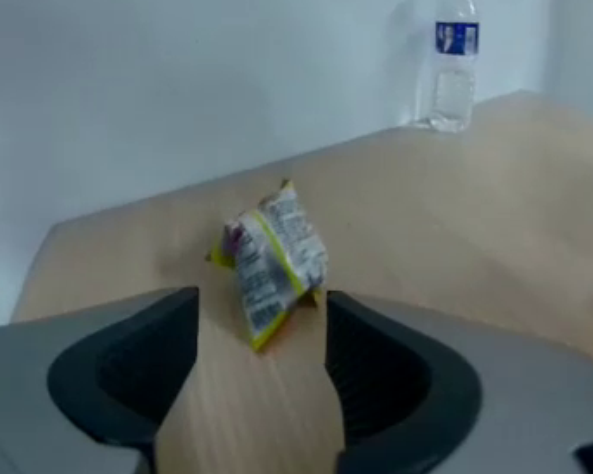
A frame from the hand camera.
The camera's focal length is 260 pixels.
Camera-to-point at (294,2) range? Report lengths in cm. No need to be exact.
=> ~21 centimetres.
Which is nearest the camera out of the point at (310,123) and the point at (165,94)?
=> The point at (165,94).
From this vantage point, how far off is the point at (82,2)? Report lengths in cm. No need to be exact.
=> ~13 centimetres.
What distance separates the point at (165,94) from the point at (246,279)? Report lengths in cm. No need to be exact.
=> ~21 centimetres.
Which one's nearer, the point at (479,244) or the point at (246,279)?
=> The point at (246,279).
Does the point at (120,211) lie beyond 20 centimetres of the camera? Write 1 for yes and 0 for no.
=> 1
I'd like to know the distance between the point at (120,211) and the point at (479,244). Report lengths in cm. No need to be exact.
=> ~37 centimetres.
